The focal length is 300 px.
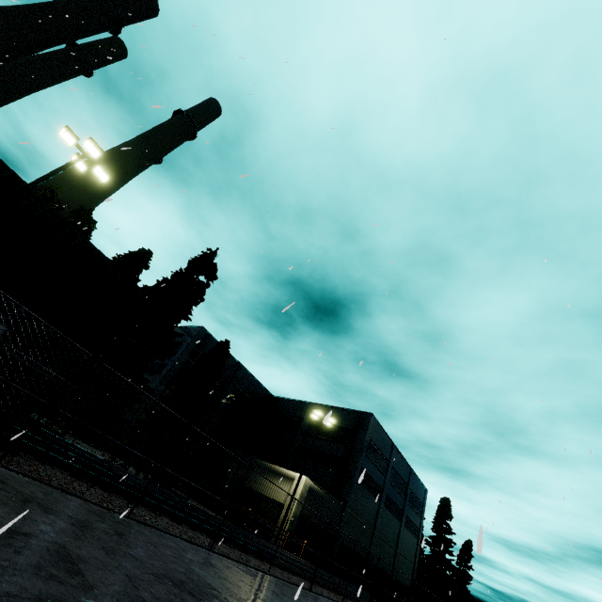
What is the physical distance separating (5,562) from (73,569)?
0.67 metres

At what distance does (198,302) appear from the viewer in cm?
2041

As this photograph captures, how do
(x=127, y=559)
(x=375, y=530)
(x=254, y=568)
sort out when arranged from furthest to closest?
(x=375, y=530) → (x=254, y=568) → (x=127, y=559)

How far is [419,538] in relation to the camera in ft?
144

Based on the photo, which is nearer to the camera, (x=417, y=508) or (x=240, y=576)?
(x=240, y=576)

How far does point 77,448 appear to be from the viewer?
11.9m

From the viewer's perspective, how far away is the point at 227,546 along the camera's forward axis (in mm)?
9242

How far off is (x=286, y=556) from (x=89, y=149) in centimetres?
2319

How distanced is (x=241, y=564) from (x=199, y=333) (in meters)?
30.7

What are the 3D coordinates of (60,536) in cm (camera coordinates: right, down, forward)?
(-259, 254, 325)

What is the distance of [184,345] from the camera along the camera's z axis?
115ft

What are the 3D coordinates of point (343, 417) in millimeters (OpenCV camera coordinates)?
(5230, 14195, 36781)

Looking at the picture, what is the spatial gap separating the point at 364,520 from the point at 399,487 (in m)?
10.4

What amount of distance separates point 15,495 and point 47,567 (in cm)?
191

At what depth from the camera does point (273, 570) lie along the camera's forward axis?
32.0 ft

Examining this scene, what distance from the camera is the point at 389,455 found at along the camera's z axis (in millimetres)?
38531

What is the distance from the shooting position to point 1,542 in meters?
2.49

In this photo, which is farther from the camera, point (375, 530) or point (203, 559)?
point (375, 530)

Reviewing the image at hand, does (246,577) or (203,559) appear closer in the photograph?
(203,559)

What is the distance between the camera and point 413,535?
1688 inches

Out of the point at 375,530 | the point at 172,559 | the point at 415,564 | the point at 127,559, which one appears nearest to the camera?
the point at 127,559

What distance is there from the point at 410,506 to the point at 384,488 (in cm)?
1086

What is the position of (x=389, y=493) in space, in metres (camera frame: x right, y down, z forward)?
(11.18, 24.18, 37.84)
